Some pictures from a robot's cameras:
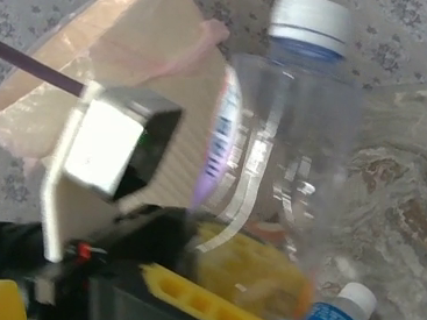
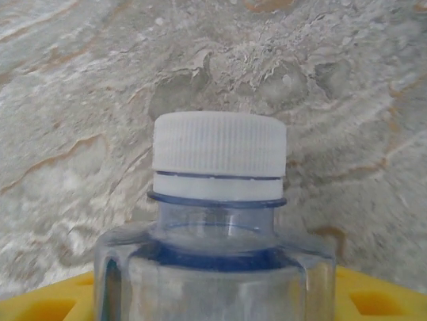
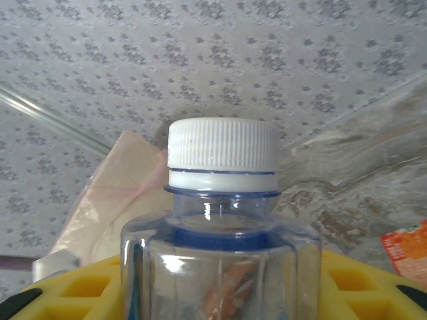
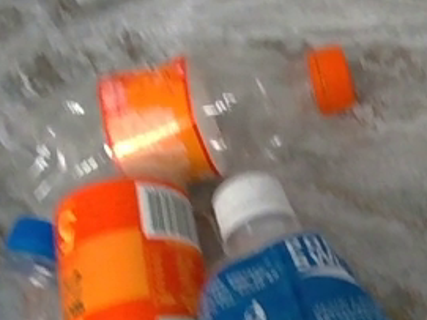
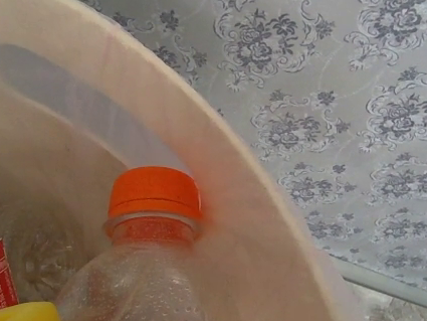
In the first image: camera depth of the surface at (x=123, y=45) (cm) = 40.5
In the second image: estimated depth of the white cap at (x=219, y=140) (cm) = 7.3
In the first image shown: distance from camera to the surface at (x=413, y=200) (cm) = 44.8
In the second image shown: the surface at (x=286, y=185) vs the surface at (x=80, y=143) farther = surface at (x=80, y=143)
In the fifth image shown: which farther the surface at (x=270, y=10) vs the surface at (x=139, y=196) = surface at (x=270, y=10)
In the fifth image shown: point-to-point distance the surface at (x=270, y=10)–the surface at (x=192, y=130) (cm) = 14.3
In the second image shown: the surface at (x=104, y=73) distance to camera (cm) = 13.9
